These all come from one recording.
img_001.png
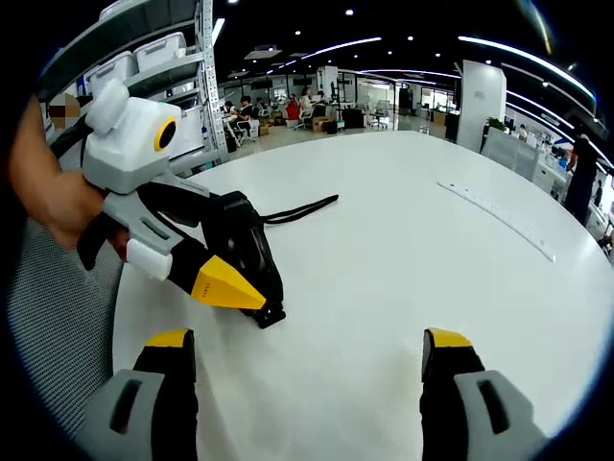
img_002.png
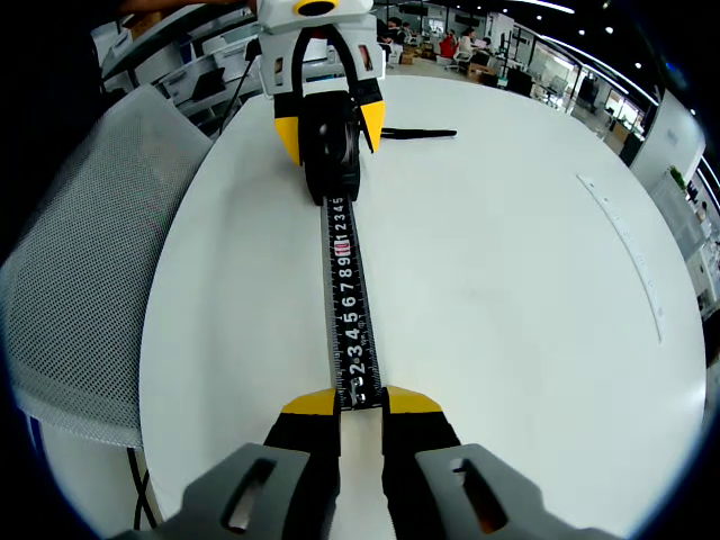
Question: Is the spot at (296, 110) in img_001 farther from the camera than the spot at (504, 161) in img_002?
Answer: yep

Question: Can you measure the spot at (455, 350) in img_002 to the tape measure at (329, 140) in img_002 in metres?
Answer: 0.16 m

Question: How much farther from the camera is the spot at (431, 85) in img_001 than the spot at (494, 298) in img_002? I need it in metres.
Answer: 3.72 m

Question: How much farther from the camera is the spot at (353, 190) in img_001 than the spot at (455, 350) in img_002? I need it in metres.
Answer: 0.19 m

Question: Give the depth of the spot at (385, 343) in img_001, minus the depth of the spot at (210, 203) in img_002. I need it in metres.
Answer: -0.08 m

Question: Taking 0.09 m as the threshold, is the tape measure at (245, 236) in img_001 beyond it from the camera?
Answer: yep

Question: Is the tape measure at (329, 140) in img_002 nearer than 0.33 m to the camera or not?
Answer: yep

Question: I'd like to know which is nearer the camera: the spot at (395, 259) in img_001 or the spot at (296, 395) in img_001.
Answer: the spot at (296, 395) in img_001

